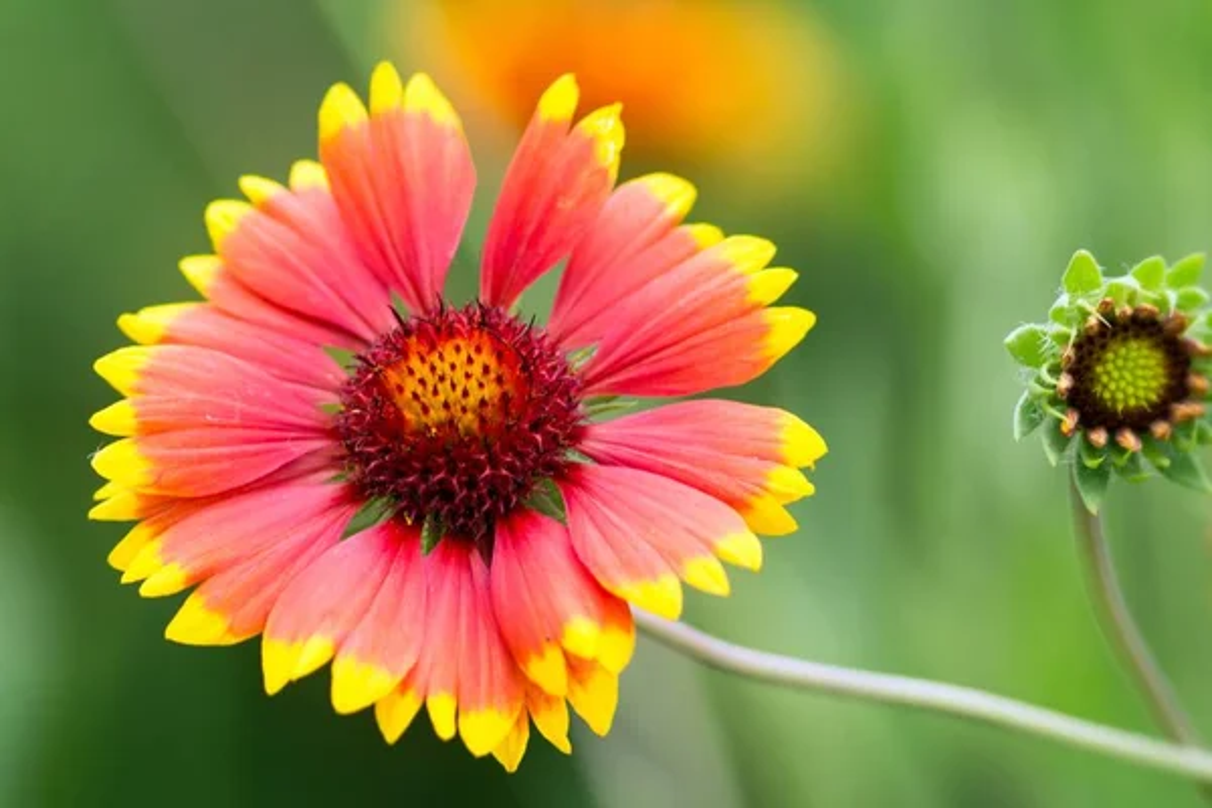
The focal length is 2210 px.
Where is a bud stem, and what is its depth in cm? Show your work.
Pixel: (1126, 627)
Opposite edges: (1069, 485), (1206, 796)
Apparent size = sqrt((1206 - 1069)**2 + (796 - 485)**2) = 340 px
True size ~ 2.8 cm
Depth = focal length * true size / apparent size = 2210 * 2.8 / 340 = 18.2 cm
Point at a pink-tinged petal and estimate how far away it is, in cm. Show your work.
Pixel: (398, 180)
Opposite edges: (376, 69), (427, 310)
Apparent size = sqrt((427 - 376)**2 + (310 - 69)**2) = 246 px
True size ~ 2.3 cm
Depth = focal length * true size / apparent size = 2210 * 2.3 / 246 = 20.7 cm
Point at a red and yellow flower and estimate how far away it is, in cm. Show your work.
Pixel: (449, 423)
Opposite edges: (91, 514), (800, 338)
Apparent size = sqrt((800 - 91)**2 + (514 - 338)**2) = 731 px
True size ~ 6.5 cm
Depth = focal length * true size / apparent size = 2210 * 6.5 / 731 = 19.7 cm
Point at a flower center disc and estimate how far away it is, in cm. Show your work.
Pixel: (459, 417)
Opposite edges: (346, 465), (572, 374)
Apparent size = sqrt((572 - 346)**2 + (465 - 374)**2) = 244 px
True size ~ 2.2 cm
Depth = focal length * true size / apparent size = 2210 * 2.2 / 244 = 19.9 cm
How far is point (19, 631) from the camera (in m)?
0.260
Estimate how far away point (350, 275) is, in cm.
20.9
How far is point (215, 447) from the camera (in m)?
0.193
